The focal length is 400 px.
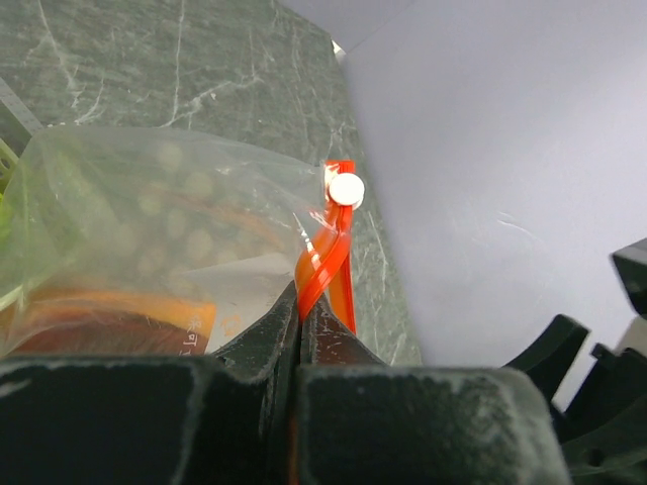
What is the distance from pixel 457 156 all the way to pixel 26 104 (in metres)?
0.611

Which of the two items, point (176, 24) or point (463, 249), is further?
point (463, 249)

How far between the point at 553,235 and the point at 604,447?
51.1 centimetres

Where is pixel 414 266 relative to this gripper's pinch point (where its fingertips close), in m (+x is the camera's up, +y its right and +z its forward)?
(-0.021, 0.173, 0.600)

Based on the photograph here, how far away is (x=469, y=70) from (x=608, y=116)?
0.756ft

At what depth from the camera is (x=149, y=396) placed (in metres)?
0.033

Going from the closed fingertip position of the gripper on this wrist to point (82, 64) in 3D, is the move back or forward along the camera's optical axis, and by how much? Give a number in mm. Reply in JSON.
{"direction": "forward", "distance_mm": 232}

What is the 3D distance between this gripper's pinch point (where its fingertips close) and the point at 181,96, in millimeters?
405

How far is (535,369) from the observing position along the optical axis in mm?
226

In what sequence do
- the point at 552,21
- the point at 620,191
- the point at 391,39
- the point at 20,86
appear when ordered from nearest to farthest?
1. the point at 20,86
2. the point at 620,191
3. the point at 552,21
4. the point at 391,39

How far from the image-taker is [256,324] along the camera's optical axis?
10.6 cm

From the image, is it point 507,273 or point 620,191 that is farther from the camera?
point 507,273

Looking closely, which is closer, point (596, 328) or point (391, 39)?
point (596, 328)

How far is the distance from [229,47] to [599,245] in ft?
1.978

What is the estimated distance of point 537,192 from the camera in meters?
0.618

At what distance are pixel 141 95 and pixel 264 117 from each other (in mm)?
186

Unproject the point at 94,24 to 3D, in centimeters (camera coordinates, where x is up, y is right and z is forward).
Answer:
(22.8, -23.6, 40.5)

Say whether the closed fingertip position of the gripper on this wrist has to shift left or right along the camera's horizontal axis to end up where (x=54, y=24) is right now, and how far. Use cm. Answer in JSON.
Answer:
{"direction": "left", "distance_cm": 25.7}

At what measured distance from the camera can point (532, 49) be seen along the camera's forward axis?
622 mm

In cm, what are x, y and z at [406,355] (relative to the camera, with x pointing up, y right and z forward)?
(-18.5, 14.1, 66.3)

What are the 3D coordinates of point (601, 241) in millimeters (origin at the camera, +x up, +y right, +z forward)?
(4, 403, 567)

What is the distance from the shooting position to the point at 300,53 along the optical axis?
703mm

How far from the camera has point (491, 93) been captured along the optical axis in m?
0.660

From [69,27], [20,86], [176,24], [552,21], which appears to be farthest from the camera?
[552,21]

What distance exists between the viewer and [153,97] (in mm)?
433

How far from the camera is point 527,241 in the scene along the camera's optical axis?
62.7cm

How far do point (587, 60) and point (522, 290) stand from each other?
0.356m
